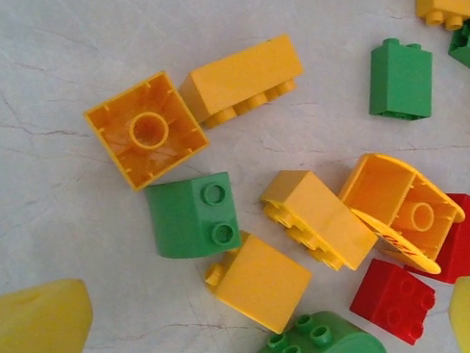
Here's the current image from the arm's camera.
To drag the green brick at (401, 68) across to the green lego at (324, 351), does it go up or down in the image?
Answer: Down
Which horizontal direction does the green lego at (324, 351) take toward the green brick at (401, 68) in this image, right or left?
Answer: Right
Vertically in the image, from the square red lego at (392, 299) to the green brick at (401, 68): up or down?
Answer: Up
Should the gripper move to the right or to the left in order to pull away from the square red lego at (392, 299)?
Answer: Left
